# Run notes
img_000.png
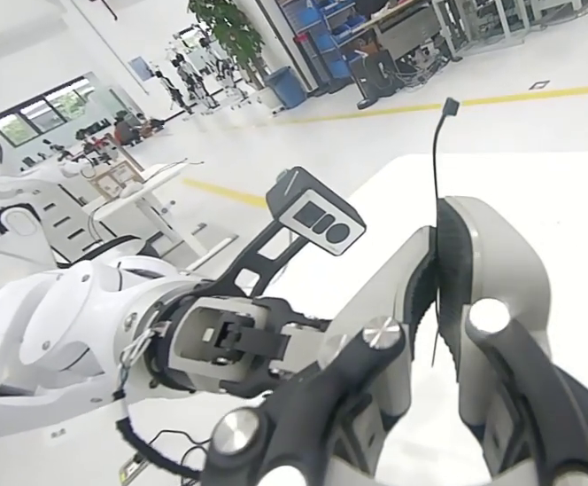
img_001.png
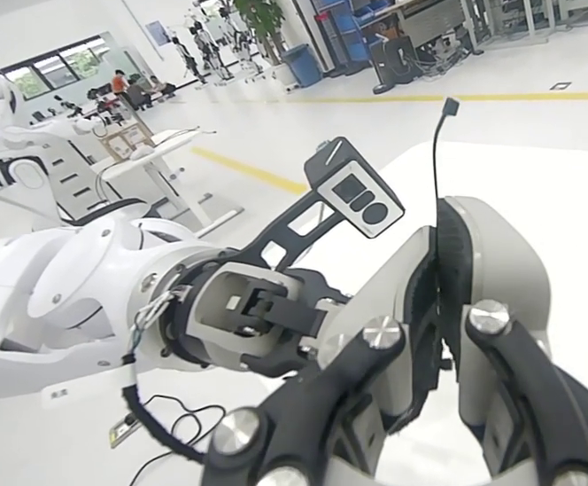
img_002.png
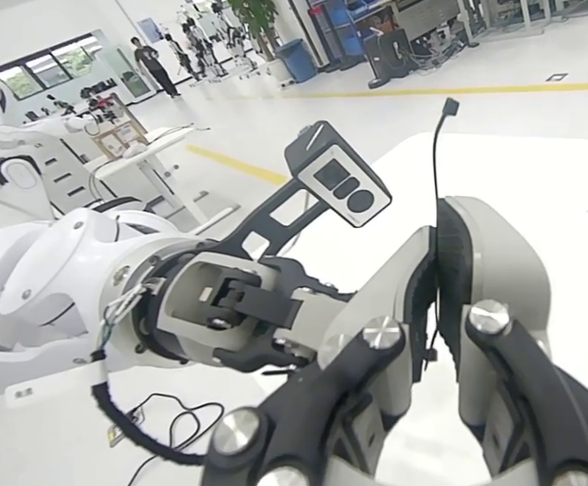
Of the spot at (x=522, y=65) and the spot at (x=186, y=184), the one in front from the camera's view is the spot at (x=522, y=65).
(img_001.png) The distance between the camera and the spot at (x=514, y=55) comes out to 300 cm.
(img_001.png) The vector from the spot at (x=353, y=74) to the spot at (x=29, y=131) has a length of 322 cm.
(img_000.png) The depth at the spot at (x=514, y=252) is 9 cm.
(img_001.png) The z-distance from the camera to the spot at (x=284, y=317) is 24 cm.
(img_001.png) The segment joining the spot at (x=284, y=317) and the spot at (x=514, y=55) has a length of 377 cm.
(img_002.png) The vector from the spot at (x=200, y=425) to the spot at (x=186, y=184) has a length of 274 cm.
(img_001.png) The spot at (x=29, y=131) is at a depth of 264 cm.
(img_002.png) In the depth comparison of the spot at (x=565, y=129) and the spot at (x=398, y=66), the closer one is the spot at (x=565, y=129).
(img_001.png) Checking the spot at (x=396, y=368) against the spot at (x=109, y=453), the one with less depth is the spot at (x=396, y=368).
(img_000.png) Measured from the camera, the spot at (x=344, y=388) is 8 cm away.
